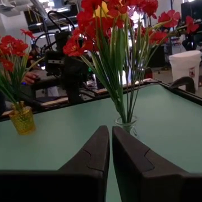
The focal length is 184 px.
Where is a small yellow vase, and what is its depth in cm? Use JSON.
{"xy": [23, 120], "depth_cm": 57.5}
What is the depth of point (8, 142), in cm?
55.2
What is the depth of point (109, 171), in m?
0.351
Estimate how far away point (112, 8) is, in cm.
27.5
